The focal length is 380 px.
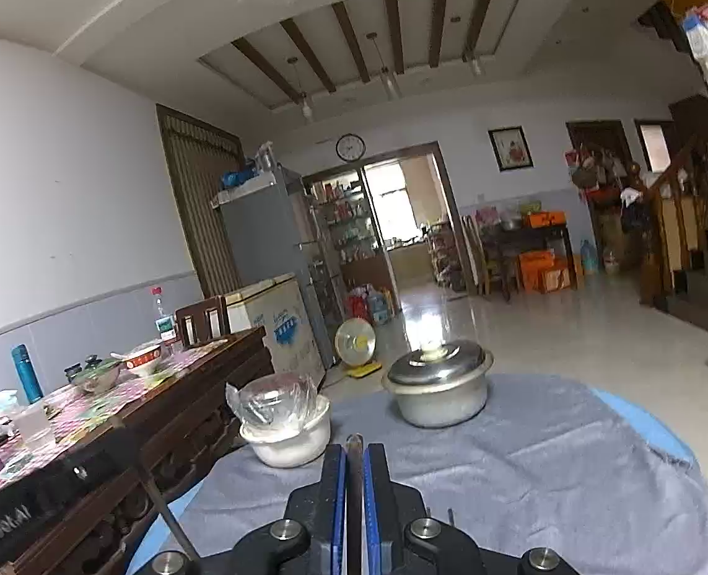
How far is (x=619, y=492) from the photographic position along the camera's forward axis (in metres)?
0.337

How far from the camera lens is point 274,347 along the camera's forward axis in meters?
2.151

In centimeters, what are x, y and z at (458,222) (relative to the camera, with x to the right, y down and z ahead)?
(132.9, -85.8, 472.9)

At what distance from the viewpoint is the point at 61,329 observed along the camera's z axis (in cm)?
136.1

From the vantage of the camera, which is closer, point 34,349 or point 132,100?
point 34,349

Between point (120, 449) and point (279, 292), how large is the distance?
2393 mm

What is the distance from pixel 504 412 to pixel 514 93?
4.982 metres

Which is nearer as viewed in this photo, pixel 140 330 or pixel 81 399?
pixel 81 399

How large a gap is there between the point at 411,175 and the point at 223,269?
286.5 centimetres

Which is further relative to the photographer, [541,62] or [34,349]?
[541,62]

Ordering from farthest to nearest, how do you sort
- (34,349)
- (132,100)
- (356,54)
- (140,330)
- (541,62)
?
(541,62) > (356,54) > (132,100) > (140,330) > (34,349)

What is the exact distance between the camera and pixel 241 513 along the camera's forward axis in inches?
20.39

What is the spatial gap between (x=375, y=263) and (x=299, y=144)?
1895 mm

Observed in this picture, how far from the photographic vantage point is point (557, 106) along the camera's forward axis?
4.190 metres

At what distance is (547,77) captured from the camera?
4.104 metres

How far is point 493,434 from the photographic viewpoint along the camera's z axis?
22.47 inches

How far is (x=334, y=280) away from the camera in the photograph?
4.024 meters

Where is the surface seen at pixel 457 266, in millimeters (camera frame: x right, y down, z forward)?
(1379, -311, 4991)

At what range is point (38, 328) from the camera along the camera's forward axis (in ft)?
4.030

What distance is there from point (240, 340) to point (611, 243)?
4800 millimetres

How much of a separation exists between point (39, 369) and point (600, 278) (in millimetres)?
5055

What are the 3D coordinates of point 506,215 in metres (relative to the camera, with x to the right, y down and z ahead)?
(1.881, -0.954, 4.448)

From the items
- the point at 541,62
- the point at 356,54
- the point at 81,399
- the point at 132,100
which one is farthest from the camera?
the point at 541,62
